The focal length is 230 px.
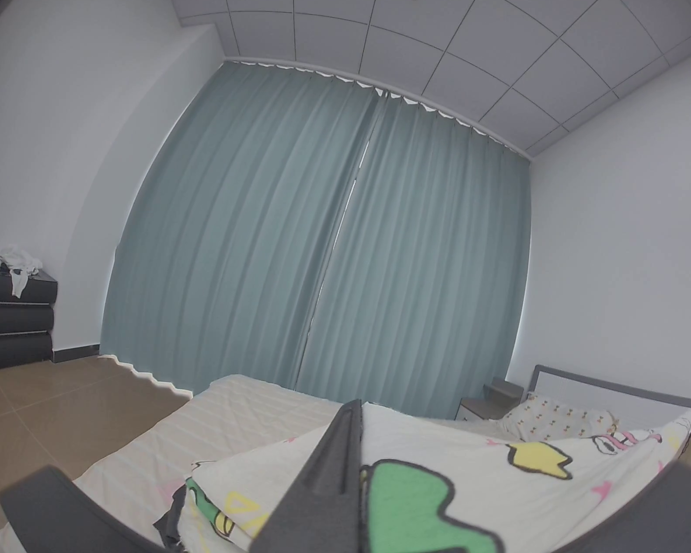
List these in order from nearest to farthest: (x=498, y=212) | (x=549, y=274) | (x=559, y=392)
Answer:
1. (x=559, y=392)
2. (x=549, y=274)
3. (x=498, y=212)

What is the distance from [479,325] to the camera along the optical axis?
155.9cm

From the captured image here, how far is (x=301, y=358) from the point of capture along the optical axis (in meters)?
1.397

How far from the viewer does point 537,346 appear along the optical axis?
4.347ft

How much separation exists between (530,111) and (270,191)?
7.489 feet

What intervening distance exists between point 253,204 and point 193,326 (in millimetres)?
931

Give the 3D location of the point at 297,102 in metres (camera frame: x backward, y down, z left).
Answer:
(-1.637, -1.473, 0.425)

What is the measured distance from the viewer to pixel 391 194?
63.11 inches

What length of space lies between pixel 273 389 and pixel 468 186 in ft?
6.748

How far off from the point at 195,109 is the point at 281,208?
54.25 inches

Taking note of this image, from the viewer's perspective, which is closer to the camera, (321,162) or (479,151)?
(321,162)

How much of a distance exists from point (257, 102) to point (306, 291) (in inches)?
66.10

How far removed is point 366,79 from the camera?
1694 millimetres

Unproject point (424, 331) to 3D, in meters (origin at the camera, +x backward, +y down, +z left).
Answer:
(-1.504, 0.385, -0.555)

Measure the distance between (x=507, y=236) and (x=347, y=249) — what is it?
1.402 metres

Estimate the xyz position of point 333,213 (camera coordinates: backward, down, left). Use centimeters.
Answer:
(-153.7, -43.5, 8.3)

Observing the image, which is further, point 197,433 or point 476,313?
point 476,313

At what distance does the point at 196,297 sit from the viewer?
1392mm

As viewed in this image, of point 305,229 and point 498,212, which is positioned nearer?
point 305,229

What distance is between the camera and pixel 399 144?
1.668 m

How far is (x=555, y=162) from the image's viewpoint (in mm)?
1462

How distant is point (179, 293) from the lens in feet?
4.541

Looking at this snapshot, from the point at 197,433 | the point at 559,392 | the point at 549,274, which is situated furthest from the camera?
the point at 549,274
